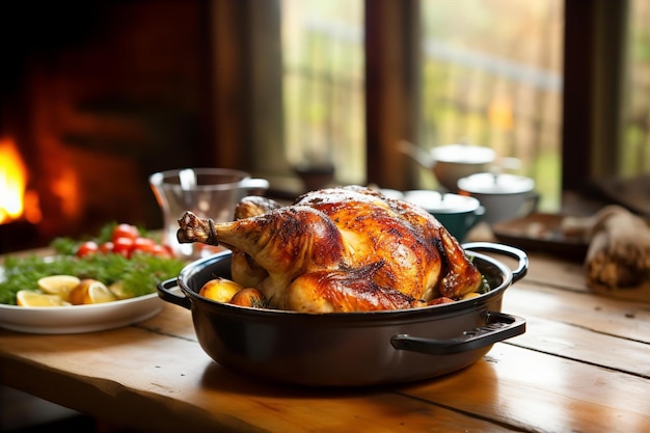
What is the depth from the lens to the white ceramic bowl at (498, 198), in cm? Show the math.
Edge pixels: (460, 192), (537, 192)
Real span parallel to the image plane ≈ 11.4 cm
Span in pixels = 537 − 460 = 77 px
Focal length ≈ 1650 px
Depth = focal length × real span ÷ span in pixels = 1650 × 11.4 ÷ 77 = 244.3 cm
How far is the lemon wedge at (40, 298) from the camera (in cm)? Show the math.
Edge pixels: (16, 303), (70, 303)
Real span parallel to the image plane ≈ 6.3 cm
Span in pixels = 70 − 16 = 54 px
Depth = focal length × real span ÷ span in pixels = 1650 × 6.3 ÷ 54 = 192.5 cm
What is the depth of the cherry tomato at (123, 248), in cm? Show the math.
Edge pixels: (125, 236), (125, 257)
Real span parallel to the image plane ≈ 2.7 cm
Span in pixels = 257 − 236 = 21 px
Depth = focal length × real span ÷ span in pixels = 1650 × 2.7 ÷ 21 = 212.1 cm
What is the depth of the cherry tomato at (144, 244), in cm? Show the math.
Edge pixels: (133, 240), (155, 244)
Real span parallel to the image plane ≈ 2.9 cm
Span in pixels = √((155 − 133)² + (244 − 240)²) = 22 px
Depth = focal length × real span ÷ span in pixels = 1650 × 2.9 ÷ 22 = 217.5 cm
